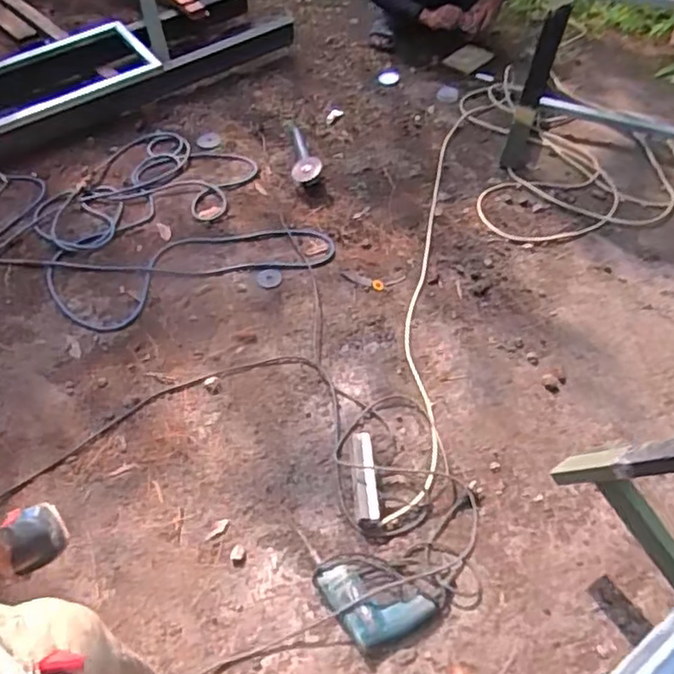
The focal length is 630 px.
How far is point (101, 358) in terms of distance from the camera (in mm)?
1608

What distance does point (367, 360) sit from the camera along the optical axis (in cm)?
163.1

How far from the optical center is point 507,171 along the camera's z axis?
2.034 metres

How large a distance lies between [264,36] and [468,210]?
1121 mm

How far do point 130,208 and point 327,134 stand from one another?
728mm

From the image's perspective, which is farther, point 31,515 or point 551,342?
point 551,342

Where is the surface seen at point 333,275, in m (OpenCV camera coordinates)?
(-0.013, -0.176, 1.784)

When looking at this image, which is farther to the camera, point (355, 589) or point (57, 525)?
point (355, 589)

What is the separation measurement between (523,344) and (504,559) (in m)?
0.541

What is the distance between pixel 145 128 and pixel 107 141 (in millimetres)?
149

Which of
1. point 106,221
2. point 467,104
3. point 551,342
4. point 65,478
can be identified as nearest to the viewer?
point 65,478

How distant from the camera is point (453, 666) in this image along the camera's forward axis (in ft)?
4.161

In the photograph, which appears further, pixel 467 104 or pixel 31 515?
pixel 467 104

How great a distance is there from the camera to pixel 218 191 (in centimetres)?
196.2

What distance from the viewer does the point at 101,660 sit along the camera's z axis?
623 millimetres

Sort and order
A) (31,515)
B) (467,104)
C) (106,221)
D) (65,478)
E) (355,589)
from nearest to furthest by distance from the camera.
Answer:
(31,515), (355,589), (65,478), (106,221), (467,104)

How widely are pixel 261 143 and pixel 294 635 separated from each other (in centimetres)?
152.3

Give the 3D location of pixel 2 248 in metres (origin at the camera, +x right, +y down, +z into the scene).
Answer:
(-1.012, -0.267, 1.805)

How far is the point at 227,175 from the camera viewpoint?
2006 millimetres

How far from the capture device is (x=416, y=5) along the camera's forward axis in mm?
2322

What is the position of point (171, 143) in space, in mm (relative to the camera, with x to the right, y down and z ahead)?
(-589, -692, 2160)

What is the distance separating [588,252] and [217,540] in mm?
1266

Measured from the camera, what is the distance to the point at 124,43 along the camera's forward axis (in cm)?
231.9
